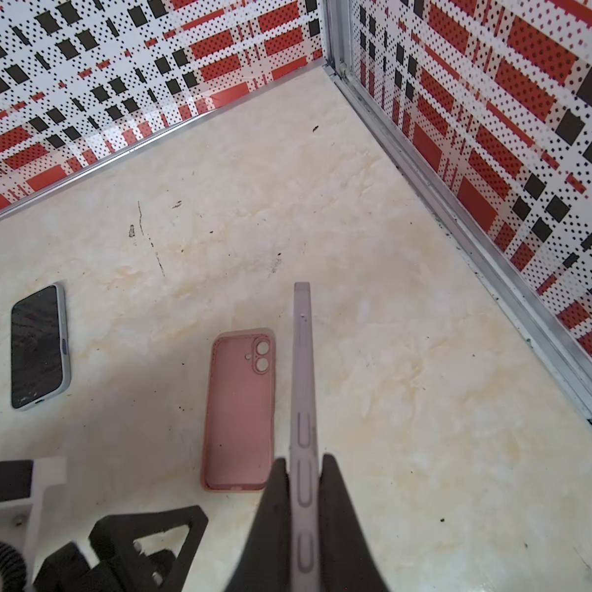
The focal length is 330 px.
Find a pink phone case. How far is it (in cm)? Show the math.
Location: (240, 400)
Edge pixels: (206, 406), (273, 412)
Apparent span = sqrt((273 - 206)**2 + (412 - 406)**2) = 67 px
Physical span ~ 7.5 cm
Distance from the camera = focal length * physical span / apparent span = 330 * 7.5 / 67 = 36.9 cm
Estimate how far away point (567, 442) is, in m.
0.292
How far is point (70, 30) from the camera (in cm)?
46.0
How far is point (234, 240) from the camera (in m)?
0.449
